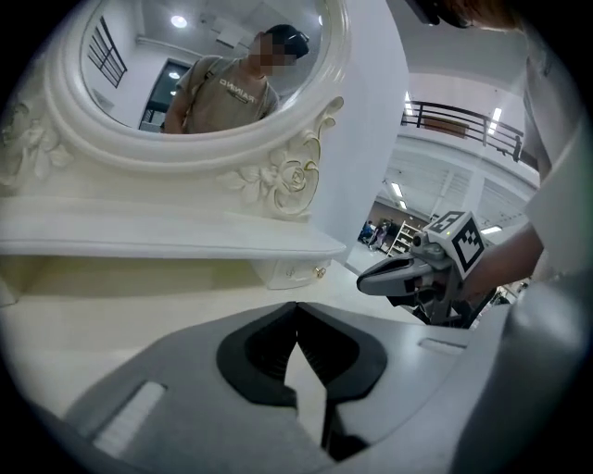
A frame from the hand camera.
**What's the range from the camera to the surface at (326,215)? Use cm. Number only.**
46.4

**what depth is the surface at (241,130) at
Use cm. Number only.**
17.3

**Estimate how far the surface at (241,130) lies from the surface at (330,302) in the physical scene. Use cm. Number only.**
33.7

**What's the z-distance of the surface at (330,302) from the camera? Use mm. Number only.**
257

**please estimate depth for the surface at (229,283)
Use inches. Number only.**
8.1

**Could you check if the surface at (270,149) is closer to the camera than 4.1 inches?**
No

